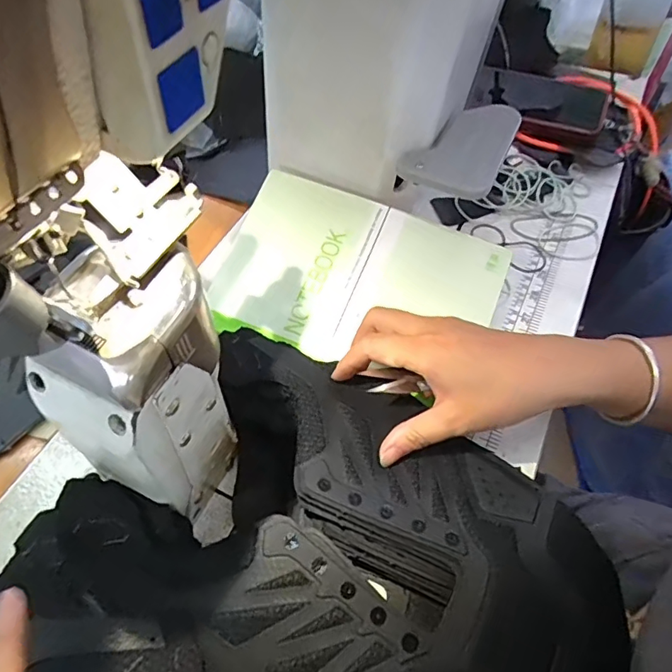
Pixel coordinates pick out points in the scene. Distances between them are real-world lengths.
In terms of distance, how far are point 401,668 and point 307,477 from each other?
0.353 feet

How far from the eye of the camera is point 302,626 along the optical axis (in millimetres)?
259

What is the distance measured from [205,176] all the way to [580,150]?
0.366 m

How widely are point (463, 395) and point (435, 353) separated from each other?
0.095 feet

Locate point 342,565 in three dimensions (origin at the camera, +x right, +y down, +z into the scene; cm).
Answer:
(0.4, 12.6, 27.5)

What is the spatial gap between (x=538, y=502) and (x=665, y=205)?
41.0cm

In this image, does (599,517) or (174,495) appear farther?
(599,517)

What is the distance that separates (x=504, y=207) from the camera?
469 mm

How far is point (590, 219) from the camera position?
451 mm

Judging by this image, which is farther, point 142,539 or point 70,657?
point 142,539

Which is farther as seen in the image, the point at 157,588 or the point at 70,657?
the point at 157,588

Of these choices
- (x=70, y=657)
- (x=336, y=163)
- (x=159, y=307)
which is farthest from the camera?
(x=336, y=163)

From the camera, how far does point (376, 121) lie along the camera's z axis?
1.197 ft

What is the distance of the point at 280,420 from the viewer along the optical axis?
32.0 cm

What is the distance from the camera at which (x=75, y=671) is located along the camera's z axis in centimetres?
22.6

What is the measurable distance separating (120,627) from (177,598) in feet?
0.094

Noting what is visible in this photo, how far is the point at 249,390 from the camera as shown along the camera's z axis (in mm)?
320

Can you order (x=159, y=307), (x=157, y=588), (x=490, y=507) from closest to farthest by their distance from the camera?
(x=159, y=307) < (x=157, y=588) < (x=490, y=507)

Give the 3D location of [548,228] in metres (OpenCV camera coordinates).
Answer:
(0.191, -0.097, 0.453)

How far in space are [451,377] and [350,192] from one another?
0.201 meters

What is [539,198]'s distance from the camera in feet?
1.537

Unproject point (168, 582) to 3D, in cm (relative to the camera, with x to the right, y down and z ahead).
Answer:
(-8.9, 13.0, 26.6)

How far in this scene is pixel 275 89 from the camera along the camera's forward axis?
37.7 cm
